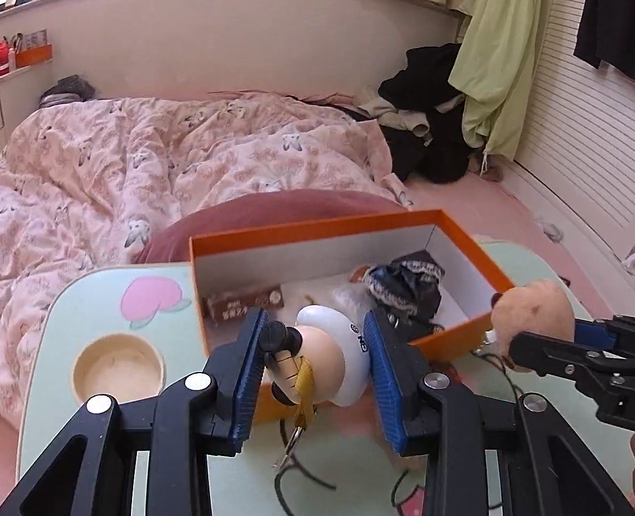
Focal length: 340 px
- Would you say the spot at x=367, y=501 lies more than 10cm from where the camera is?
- yes
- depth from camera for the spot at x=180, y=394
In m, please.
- about 0.070m
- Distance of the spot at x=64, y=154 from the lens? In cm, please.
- about 64.3cm
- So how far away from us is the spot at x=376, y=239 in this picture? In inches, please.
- about 11.9in
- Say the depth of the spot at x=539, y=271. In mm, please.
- about 377mm
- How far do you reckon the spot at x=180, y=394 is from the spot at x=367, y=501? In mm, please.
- about 170mm
